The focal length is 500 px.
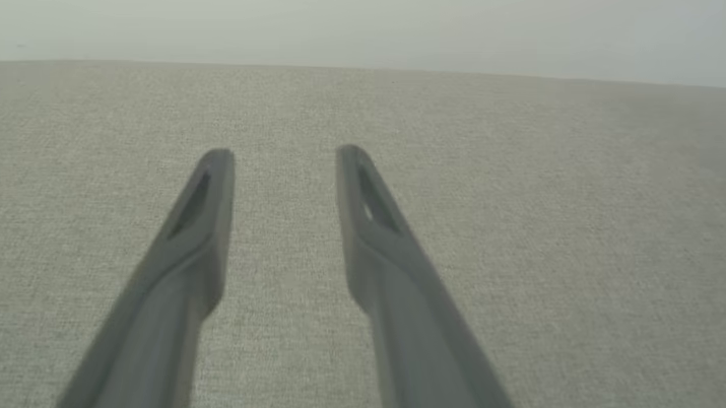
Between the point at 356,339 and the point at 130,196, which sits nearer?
the point at 356,339

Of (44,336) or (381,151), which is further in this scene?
(381,151)

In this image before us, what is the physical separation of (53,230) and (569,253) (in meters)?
0.301

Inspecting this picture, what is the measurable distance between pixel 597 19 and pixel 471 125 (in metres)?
0.420

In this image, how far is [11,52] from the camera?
25.12 inches

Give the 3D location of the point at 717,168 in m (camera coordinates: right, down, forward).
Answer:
(0.273, -0.028, 0.410)

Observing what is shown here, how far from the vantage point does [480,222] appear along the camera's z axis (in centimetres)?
32.5

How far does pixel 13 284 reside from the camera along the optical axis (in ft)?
0.804

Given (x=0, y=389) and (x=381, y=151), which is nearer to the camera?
(x=0, y=389)

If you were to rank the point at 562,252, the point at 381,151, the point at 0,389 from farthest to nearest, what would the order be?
the point at 381,151, the point at 562,252, the point at 0,389

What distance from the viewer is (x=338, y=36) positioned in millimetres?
673

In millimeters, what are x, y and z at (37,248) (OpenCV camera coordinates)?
(-181, 26, 265)

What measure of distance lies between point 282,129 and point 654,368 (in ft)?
0.888

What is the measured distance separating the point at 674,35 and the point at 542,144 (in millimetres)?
490

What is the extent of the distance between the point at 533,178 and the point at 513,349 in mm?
145

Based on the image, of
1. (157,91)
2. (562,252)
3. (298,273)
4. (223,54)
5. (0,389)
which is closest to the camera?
(0,389)

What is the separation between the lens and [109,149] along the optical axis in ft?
1.118

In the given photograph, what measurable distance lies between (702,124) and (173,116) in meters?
0.467

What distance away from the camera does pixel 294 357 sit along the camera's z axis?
0.792ft

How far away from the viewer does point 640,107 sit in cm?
49.1

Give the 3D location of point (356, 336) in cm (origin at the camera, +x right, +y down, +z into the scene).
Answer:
(-0.4, 6.3, 25.4)

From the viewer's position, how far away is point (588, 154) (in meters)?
0.402

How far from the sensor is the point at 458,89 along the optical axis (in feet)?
1.576
